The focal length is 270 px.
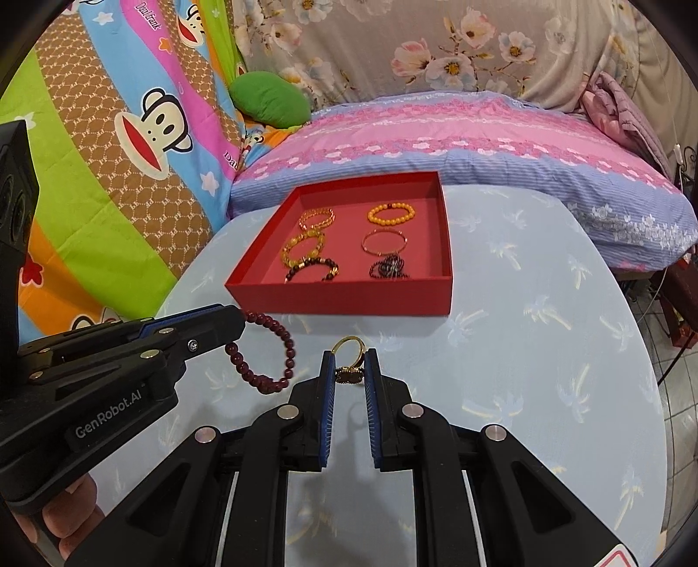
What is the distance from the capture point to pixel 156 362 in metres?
0.07

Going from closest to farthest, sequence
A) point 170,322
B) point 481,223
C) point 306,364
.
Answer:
point 170,322 < point 306,364 < point 481,223

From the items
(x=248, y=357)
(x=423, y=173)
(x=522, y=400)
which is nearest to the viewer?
(x=522, y=400)

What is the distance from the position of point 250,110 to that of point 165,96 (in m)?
0.46

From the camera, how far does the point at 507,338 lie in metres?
0.22

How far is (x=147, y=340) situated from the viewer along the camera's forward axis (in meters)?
0.08

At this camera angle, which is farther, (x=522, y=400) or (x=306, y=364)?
(x=306, y=364)

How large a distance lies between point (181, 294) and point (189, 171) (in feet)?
0.89

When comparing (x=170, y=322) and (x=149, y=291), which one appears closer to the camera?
(x=170, y=322)

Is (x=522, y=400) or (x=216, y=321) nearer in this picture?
(x=216, y=321)

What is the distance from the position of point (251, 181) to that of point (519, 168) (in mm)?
577

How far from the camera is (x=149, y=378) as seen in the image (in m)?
0.06

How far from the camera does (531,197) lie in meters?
0.36

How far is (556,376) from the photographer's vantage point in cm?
17.6

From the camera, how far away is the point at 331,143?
631 millimetres

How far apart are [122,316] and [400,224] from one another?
49.2 cm

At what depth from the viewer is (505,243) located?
29.7 centimetres

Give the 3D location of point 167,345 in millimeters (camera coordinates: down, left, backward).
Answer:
(20, 69, -84)

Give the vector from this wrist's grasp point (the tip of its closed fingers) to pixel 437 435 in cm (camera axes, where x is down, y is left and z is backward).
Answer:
(0.4, -2.4, 6.3)

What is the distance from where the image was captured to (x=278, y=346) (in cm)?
27.4

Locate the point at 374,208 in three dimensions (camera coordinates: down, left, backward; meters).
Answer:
(-0.136, -0.038, -0.418)

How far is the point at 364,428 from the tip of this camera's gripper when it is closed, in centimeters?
10.0

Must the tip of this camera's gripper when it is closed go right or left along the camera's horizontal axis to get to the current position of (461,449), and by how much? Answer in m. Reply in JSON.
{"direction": "right", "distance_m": 0.032}

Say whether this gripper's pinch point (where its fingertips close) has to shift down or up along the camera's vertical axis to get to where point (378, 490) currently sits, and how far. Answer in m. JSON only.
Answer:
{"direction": "down", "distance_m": 0.108}

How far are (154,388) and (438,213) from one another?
0.38 metres

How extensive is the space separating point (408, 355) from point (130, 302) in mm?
447

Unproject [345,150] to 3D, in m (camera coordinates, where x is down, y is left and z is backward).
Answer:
(-0.333, 0.011, -0.569)
